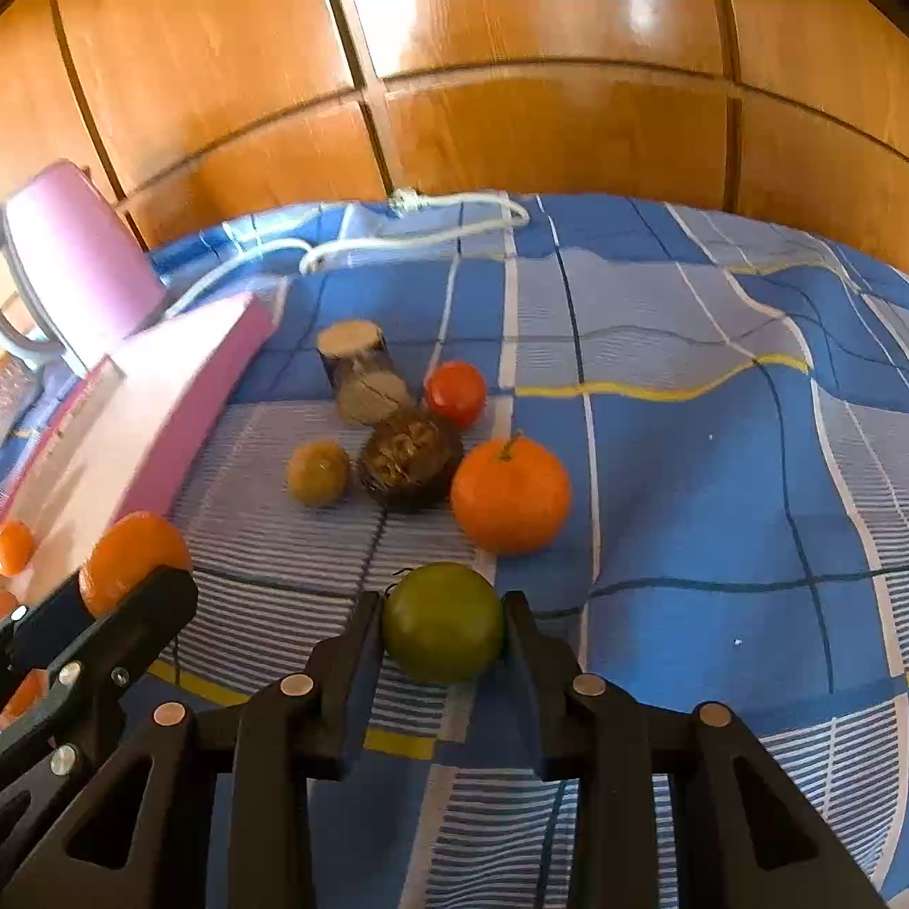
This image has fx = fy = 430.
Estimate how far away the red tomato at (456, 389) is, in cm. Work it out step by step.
Real span ≈ 2.7 cm
Edge pixels: (431, 374), (485, 408)
Span in pixels = sqrt((485 - 431)^2 + (408 - 374)^2) = 64 px
Depth = focal length * real span / span in pixels = 430 * 2.7 / 64 = 18.1 cm
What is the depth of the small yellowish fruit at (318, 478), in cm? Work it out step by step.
Real span ≈ 2.7 cm
Edge pixels: (318, 440), (318, 507)
Span in pixels = 507 - 440 = 67 px
Depth = focal length * real span / span in pixels = 430 * 2.7 / 67 = 17.3 cm
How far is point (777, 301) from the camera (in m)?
0.205
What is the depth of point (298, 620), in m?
0.139
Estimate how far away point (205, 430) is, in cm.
20.5
